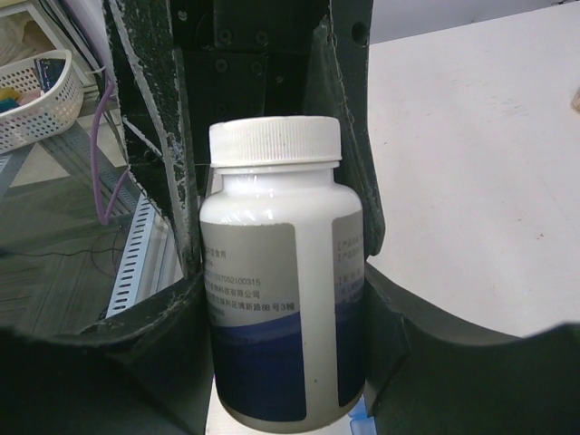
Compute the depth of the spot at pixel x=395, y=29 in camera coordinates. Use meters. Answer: 0.763 m
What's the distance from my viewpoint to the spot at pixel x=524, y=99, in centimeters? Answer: 53.0 cm
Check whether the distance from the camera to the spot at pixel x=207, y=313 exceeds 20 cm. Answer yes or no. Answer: no
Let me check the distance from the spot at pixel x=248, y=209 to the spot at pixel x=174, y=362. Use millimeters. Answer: 40 mm
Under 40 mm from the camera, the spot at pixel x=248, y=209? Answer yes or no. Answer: no
